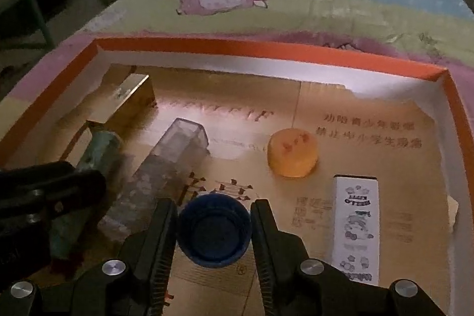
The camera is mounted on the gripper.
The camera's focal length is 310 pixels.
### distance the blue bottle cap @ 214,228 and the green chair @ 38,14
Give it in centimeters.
I get 167 centimeters.

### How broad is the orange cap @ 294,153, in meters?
I'd estimate 0.03 meters.

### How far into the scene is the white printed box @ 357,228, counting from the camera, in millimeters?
132 millimeters from the camera.

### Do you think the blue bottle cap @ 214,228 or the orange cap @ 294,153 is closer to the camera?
The nearer one is the blue bottle cap.

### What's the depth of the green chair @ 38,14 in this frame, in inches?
About 54 inches.

